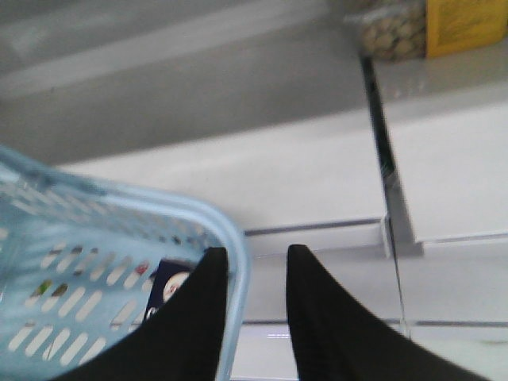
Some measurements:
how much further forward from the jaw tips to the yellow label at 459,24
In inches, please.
Approximately 12.0 inches
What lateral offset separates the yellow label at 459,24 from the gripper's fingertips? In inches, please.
Right by 7.8 inches
